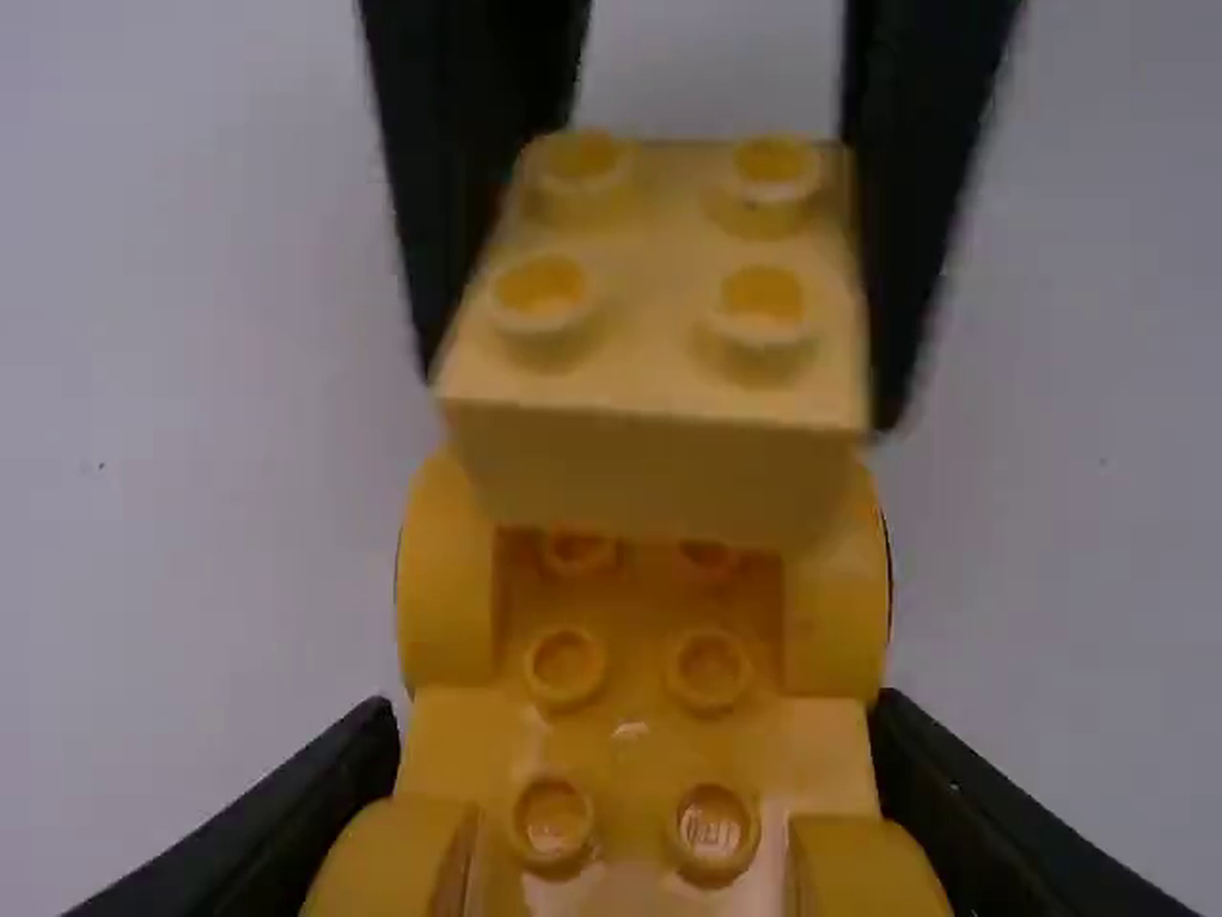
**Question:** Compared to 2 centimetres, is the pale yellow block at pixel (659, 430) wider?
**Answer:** Yes

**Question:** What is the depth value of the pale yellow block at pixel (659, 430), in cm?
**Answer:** Roughly 6.1 centimetres from the viewpoint.

